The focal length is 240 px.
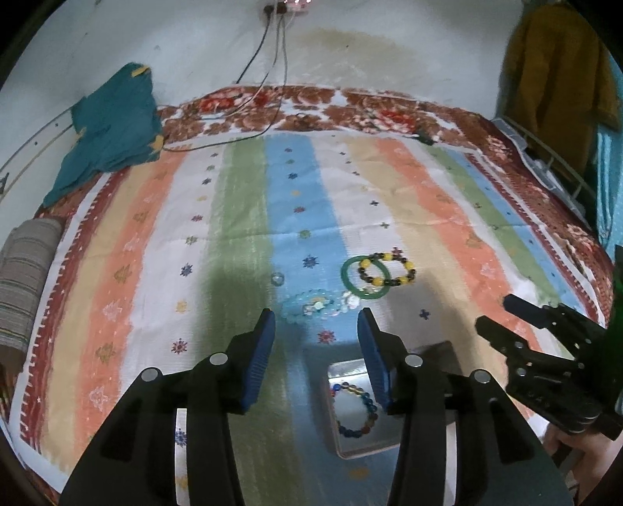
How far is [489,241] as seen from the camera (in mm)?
427

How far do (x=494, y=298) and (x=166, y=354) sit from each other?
1.686 ft

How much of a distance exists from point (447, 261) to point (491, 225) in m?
0.24

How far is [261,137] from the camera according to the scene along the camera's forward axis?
0.61 meters

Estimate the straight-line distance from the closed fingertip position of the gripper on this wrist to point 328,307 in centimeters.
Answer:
18.2

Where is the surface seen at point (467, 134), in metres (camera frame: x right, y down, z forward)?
(0.670, -0.544, 0.801)

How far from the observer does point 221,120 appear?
0.66 meters

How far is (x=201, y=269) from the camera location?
1.062ft

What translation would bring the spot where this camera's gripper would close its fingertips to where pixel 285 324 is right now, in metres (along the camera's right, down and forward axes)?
(-0.038, 0.050, 0.157)

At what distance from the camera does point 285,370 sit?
24.8 cm

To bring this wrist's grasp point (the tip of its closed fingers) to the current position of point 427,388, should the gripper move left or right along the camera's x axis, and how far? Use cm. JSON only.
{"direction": "right", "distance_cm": 3.5}

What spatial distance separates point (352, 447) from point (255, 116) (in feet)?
2.88

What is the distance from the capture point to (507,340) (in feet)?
0.42

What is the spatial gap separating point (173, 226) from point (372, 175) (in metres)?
0.44

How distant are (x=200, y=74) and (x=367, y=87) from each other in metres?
0.69

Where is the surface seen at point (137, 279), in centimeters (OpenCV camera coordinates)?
(-27.8, 3.5, 29.8)

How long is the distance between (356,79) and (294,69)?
26.0cm

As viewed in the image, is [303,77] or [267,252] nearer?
[267,252]

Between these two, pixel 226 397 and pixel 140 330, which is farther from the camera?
pixel 140 330

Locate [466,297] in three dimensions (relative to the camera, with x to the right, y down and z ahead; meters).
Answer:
(0.246, 0.067, 0.331)

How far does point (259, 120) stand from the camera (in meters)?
0.68

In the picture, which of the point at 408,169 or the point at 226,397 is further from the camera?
the point at 408,169

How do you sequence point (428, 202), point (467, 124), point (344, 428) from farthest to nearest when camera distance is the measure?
point (467, 124) > point (428, 202) > point (344, 428)

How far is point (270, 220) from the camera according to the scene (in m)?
0.40

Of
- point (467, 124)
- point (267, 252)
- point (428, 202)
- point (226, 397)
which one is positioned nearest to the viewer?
point (226, 397)

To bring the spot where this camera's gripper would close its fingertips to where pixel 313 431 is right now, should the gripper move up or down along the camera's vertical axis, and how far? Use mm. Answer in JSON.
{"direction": "down", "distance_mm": 149}

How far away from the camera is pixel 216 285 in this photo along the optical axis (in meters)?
0.31
